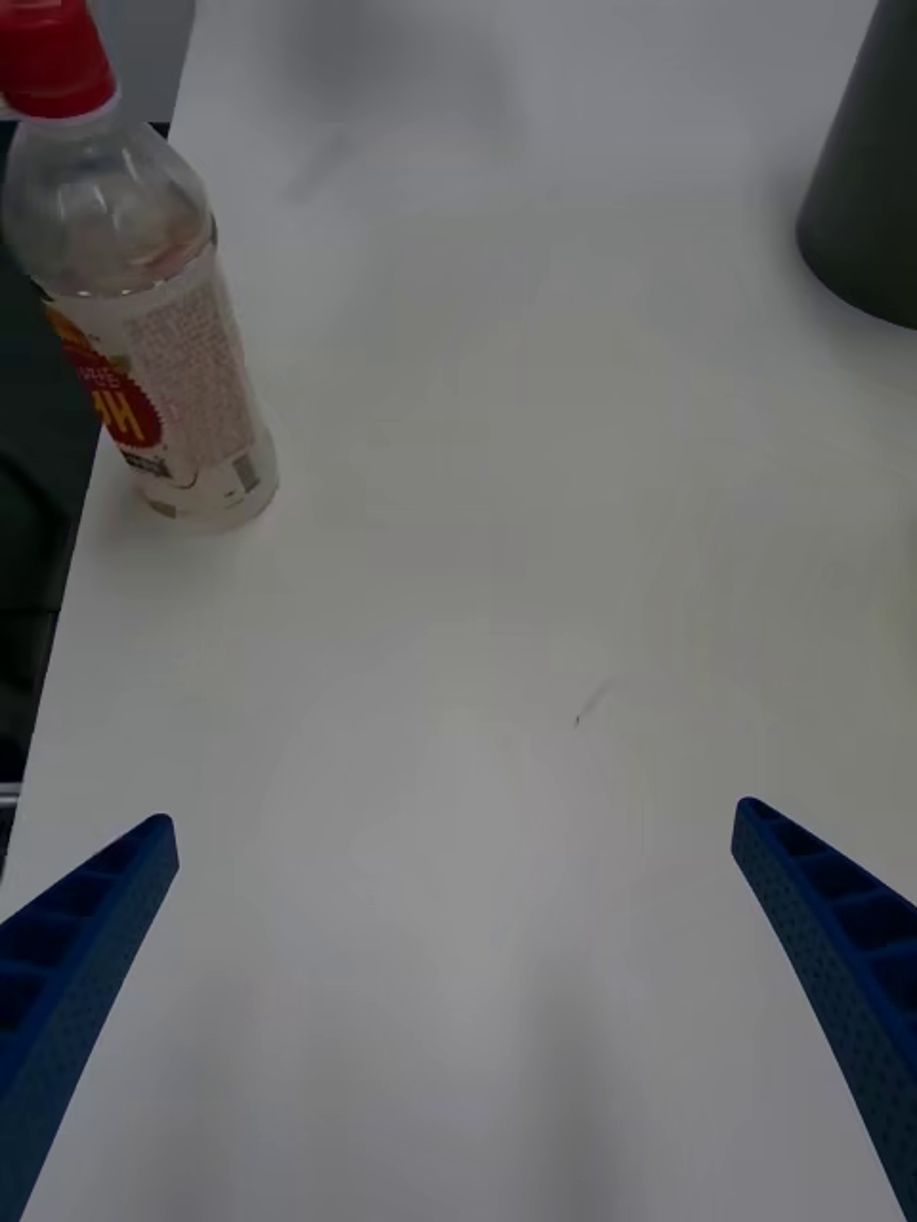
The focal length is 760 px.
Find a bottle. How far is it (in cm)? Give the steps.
Pixel: (123, 249)
Edges: (44, 302), (211, 214)
Size in the image = sqrt((211 - 44)^2 + (302 - 214)^2) = 189 px
Actual size ≈ 6.3 cm
Distance = focal length * actual size / size in the image = 760 * 6.3 / 189 = 25.3 cm
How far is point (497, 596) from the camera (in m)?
0.35
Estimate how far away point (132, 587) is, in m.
0.34
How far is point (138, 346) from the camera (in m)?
0.26
